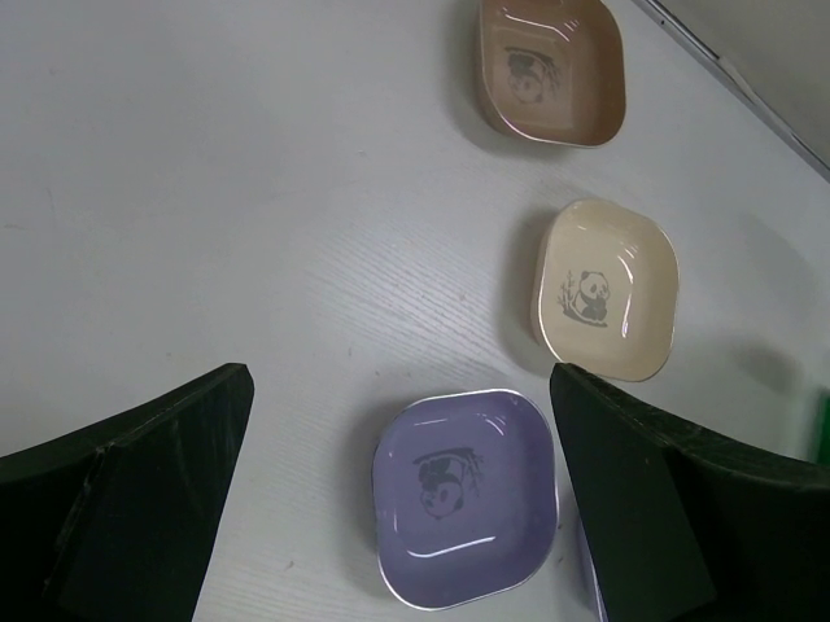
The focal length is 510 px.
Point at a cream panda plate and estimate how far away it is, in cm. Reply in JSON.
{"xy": [606, 277], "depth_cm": 45.5}
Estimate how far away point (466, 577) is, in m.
0.366
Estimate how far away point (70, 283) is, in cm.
29.7
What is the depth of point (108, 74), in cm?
31.1
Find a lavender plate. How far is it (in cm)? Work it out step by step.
Pixel: (462, 472)
Opposite edges: (374, 507), (554, 492)
Span in pixels = √((554 − 374)² + (507 − 492)²) = 181 px
True span ≈ 13.8 cm
Depth = focal length × true span ÷ span in pixels = 510 × 13.8 ÷ 181 = 38.9 cm
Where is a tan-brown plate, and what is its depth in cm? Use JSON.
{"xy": [549, 57], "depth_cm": 44.3}
